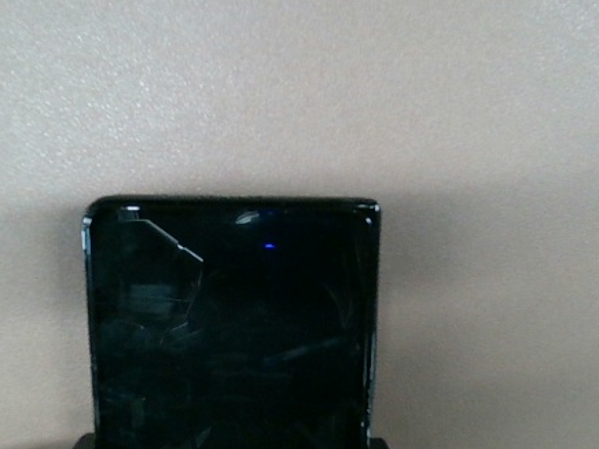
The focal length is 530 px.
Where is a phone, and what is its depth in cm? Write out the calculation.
Position in the image: (231, 306)
Endpoints: (93, 388), (371, 391)
Size in pixels = √((371 − 93)² + (391 − 388)²) = 278 px
Actual size ≈ 6.8 cm
Distance = focal length × actual size / size in pixels = 530 × 6.8 / 278 = 13.0 cm
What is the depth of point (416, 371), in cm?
15.2
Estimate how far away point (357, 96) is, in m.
0.138
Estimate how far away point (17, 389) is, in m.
0.140
